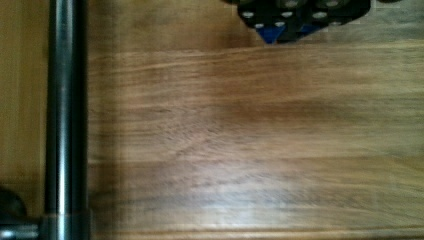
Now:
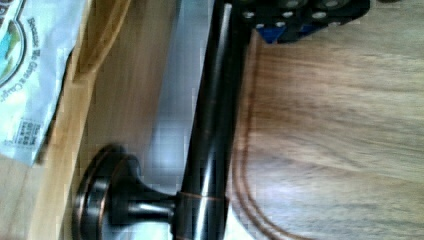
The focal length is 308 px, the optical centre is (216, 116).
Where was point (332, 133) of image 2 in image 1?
hidden
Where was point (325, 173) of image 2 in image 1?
hidden
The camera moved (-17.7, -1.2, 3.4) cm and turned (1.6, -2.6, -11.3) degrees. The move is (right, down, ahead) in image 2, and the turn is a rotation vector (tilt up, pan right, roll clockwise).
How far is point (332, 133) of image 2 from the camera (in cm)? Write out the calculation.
In image 1: hidden, so can't triangulate
Depth by eye ≈ 21.1 cm
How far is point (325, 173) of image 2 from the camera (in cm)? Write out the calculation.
In image 1: hidden, so can't triangulate
Depth by eye ≈ 20.6 cm
